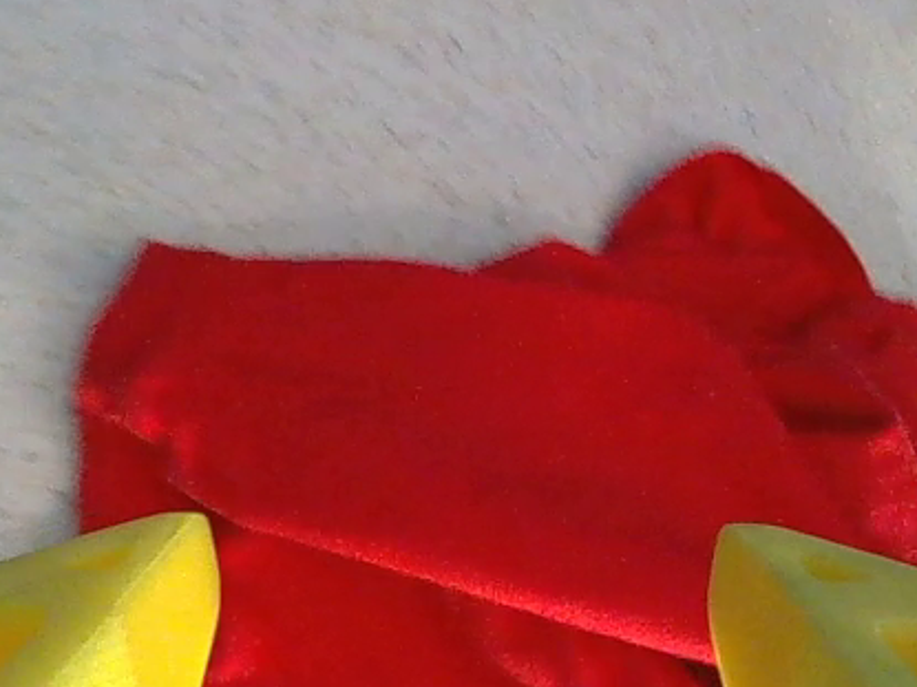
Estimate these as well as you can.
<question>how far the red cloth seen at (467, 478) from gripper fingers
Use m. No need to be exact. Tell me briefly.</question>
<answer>Close to 0.16 m.</answer>
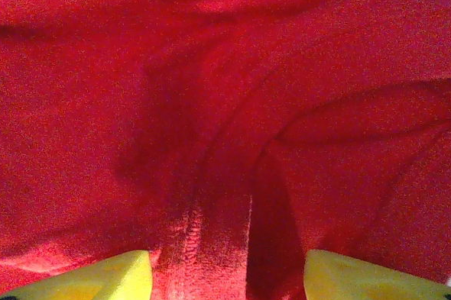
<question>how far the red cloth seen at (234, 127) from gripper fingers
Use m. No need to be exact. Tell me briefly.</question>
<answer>Close to 0.05 m.</answer>
